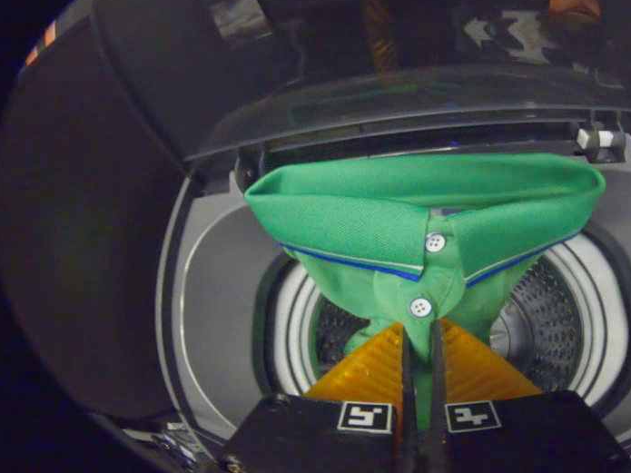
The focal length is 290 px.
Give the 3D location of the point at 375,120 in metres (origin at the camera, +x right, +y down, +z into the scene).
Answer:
(0.029, -0.072, 0.145)

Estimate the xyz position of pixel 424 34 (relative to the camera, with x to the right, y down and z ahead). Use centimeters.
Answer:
(3.8, -10.2, 9.2)

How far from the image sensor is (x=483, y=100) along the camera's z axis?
115 millimetres

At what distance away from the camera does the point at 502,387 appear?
6.9 cm

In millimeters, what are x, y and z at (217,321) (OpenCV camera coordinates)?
(-79, 71, 201)

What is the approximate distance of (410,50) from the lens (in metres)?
0.103

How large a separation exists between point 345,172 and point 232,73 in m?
0.091

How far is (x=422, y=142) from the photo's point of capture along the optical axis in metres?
0.151

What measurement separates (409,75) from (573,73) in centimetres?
8.9

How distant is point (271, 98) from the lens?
0.144 meters

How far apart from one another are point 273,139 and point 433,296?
0.444ft

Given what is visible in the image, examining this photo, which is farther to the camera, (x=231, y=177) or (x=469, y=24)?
(x=231, y=177)

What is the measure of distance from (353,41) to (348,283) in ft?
0.426

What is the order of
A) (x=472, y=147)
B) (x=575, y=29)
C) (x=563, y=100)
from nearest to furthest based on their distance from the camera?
(x=575, y=29) → (x=563, y=100) → (x=472, y=147)

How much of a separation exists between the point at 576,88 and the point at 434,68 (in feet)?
0.268

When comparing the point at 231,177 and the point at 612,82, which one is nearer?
the point at 612,82

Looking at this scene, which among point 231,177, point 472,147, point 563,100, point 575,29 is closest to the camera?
point 575,29

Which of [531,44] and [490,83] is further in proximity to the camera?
[490,83]

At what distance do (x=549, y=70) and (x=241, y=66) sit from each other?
16.0 cm

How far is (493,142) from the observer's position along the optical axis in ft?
0.454

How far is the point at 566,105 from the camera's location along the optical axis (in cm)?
9.8

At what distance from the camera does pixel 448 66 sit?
10.5cm

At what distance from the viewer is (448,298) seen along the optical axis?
4.59 inches
